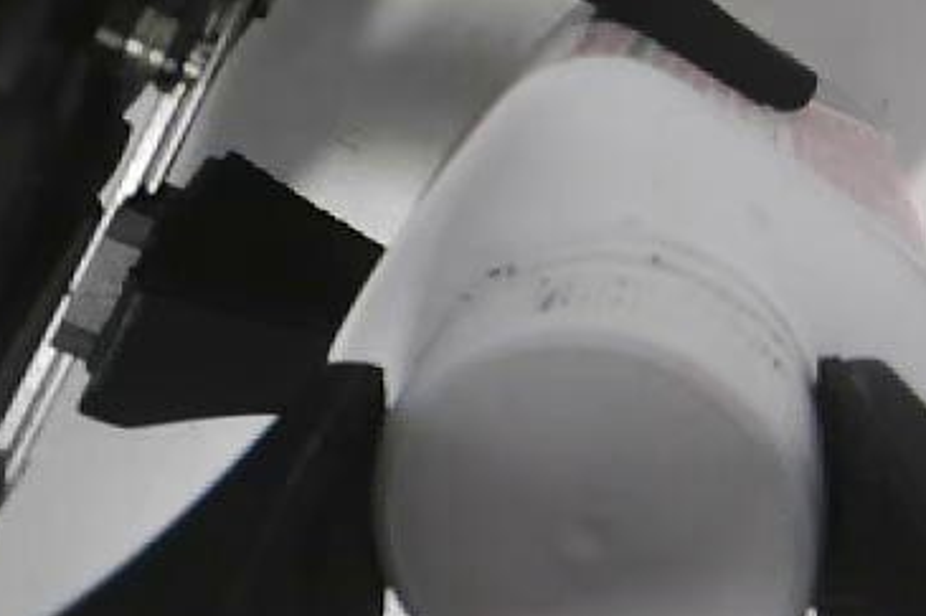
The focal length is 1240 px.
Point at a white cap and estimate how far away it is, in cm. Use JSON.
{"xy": [602, 457], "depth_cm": 9.0}
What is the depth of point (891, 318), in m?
0.113
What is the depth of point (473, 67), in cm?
21.5
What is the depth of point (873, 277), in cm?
11.2
